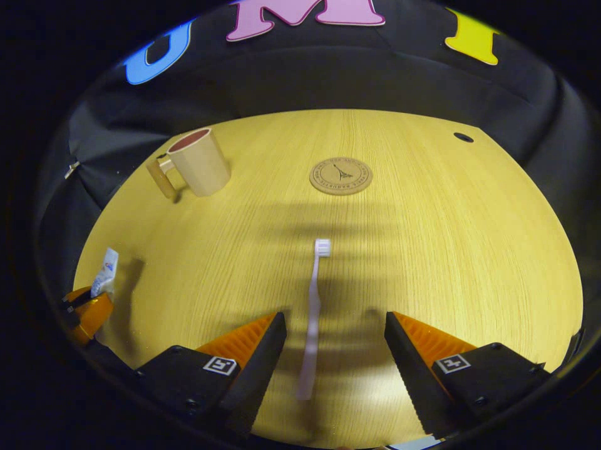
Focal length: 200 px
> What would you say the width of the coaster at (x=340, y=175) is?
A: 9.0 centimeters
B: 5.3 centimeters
A
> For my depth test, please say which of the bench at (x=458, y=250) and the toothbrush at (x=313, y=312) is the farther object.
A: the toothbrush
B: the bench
B
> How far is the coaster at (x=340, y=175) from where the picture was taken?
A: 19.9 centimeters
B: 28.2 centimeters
B
